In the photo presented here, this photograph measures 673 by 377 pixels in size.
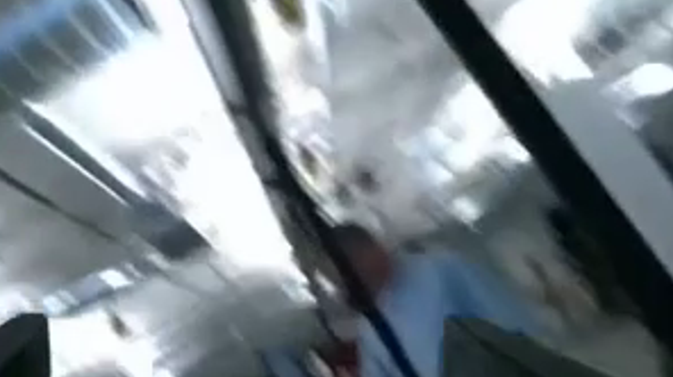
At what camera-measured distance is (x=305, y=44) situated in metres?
3.49

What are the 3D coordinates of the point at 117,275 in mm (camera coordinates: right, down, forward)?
(-1431, 571, 4633)

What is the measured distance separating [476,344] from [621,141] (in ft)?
13.20

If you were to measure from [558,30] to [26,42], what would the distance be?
8.967 ft

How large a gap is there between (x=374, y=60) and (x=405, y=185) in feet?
3.04

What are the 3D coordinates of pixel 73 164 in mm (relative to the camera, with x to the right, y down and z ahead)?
(-1296, -121, 3491)

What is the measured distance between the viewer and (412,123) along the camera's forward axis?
444.5 cm

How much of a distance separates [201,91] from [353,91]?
2.815ft

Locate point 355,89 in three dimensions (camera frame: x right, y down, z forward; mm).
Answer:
(81, -510, 3947)

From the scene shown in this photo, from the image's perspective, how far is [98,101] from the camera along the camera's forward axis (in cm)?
320.6

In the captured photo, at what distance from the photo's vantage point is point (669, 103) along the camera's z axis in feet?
13.87

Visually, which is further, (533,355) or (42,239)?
(42,239)

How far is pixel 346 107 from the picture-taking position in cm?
403.8

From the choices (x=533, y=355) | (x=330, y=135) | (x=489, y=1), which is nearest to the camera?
(x=533, y=355)

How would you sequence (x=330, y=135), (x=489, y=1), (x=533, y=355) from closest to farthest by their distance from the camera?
(x=533, y=355)
(x=489, y=1)
(x=330, y=135)

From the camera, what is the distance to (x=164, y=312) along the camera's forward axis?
4654mm

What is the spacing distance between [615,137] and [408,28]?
3.740 feet

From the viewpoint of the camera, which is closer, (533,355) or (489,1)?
(533,355)

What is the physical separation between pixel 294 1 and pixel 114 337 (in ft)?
8.33

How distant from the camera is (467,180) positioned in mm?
4493

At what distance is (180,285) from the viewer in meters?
4.70

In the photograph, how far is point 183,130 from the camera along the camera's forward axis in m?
3.69
